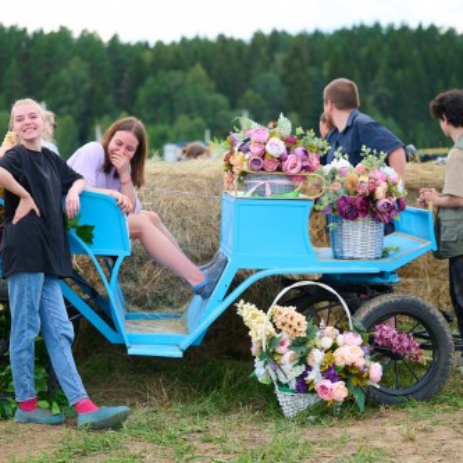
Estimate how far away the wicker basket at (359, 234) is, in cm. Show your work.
Endpoints: (329, 236), (384, 236)
Physical size ~ 32.1 cm
Apparent size = 384 - 329 = 55 px
Focal length ~ 980 px
Depth = focal length * physical size / apparent size = 980 * 32.1 / 55 = 572.0 cm
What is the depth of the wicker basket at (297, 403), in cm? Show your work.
Endpoints: (275, 395), (320, 400)
Physical size ~ 24.7 cm
Apparent size = sqrt((320 - 275)**2 + (400 - 395)**2) = 45 px
Depth = focal length * physical size / apparent size = 980 * 24.7 / 45 = 537.9 cm
